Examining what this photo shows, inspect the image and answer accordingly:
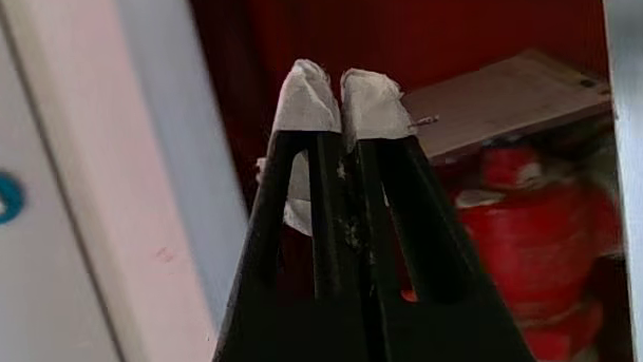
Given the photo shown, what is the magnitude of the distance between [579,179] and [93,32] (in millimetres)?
384

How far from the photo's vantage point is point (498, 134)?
424mm

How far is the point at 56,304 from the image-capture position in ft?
2.04

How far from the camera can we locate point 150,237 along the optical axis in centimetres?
58.3

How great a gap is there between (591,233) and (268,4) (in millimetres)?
278

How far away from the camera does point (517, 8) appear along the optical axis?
54.0cm

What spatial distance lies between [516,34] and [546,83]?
82mm

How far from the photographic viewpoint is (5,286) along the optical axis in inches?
23.85

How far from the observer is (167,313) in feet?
2.03

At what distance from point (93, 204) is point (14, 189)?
0.07 meters

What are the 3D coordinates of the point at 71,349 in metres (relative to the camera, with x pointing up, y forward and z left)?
(-0.157, 0.638, 0.236)

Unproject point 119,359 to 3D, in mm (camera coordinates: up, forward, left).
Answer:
(-168, 651, 194)

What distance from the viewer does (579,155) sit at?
532 millimetres

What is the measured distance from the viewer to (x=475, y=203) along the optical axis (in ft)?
1.62

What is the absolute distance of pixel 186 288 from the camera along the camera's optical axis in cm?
61.2

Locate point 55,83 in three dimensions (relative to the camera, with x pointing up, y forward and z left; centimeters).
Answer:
(7.9, 53.7, 21.9)

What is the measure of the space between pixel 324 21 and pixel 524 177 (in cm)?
18.7
